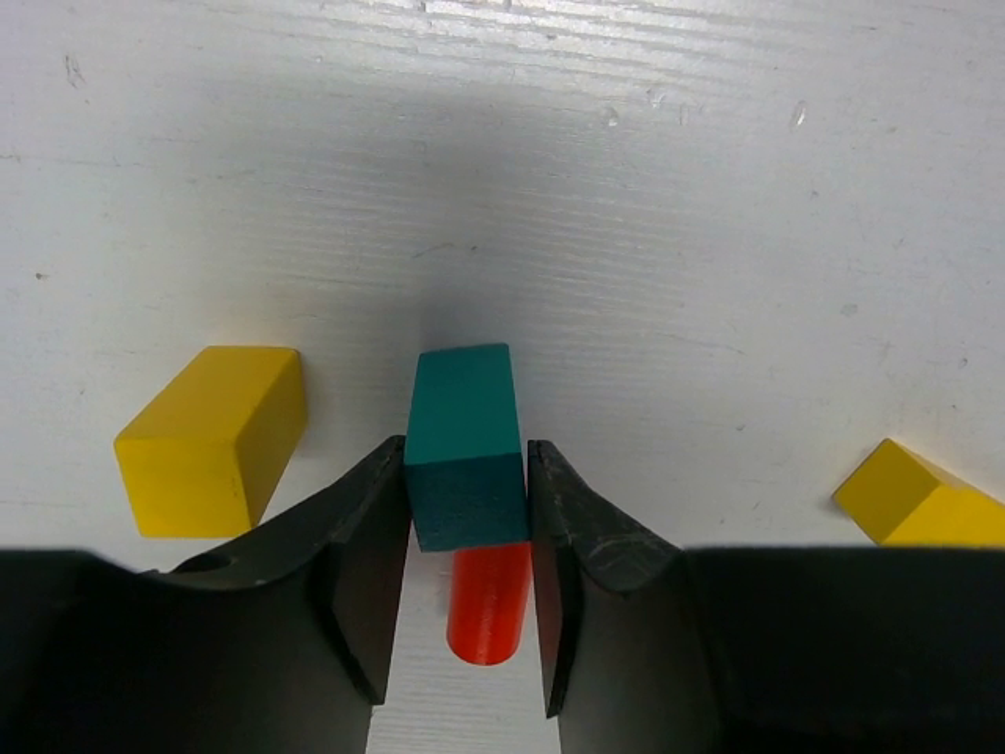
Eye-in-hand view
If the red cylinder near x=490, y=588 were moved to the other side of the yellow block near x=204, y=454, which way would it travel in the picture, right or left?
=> left
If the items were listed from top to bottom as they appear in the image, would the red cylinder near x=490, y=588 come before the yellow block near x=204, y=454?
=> no
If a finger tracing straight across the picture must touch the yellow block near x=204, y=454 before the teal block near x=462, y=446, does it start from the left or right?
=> left
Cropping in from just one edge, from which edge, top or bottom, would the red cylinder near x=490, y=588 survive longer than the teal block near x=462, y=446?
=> top
